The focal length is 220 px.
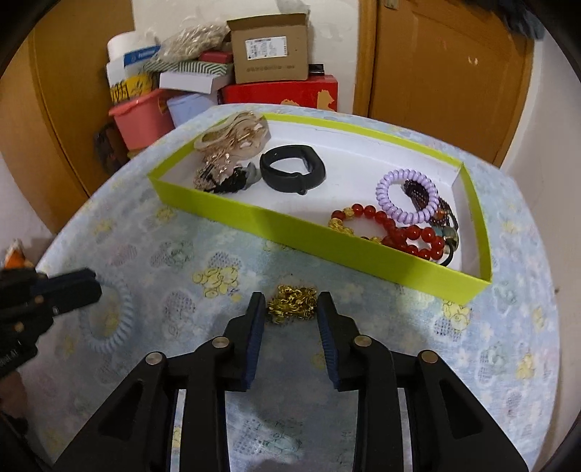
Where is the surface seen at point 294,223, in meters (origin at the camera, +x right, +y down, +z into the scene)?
(0.003, -0.012, 0.129)

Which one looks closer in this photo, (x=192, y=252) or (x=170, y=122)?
(x=192, y=252)

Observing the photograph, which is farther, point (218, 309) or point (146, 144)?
point (146, 144)

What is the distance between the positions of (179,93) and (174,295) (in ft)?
2.568

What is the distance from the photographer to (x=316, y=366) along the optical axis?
0.105m

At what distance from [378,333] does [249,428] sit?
3.48 inches

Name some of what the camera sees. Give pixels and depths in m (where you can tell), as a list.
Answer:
- black band (292, 169)
- lime-green tray (363, 251): 0.122 m
- small gold chain (292, 304)
- purple coil tie (407, 196)
- red bead bracelet (396, 229)

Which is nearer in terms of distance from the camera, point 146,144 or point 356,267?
point 356,267

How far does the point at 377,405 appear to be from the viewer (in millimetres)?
46

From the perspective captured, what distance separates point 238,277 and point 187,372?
81mm

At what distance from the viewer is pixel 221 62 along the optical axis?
509 mm

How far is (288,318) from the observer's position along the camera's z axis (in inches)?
4.81

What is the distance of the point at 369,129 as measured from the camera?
0.674 feet

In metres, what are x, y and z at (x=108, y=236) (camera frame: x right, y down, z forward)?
(-0.180, -0.007, 0.169)

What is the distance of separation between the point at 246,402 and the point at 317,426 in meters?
0.038

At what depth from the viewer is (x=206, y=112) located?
1.186ft

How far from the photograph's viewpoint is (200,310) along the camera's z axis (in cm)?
12.6

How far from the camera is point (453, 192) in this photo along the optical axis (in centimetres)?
18.6
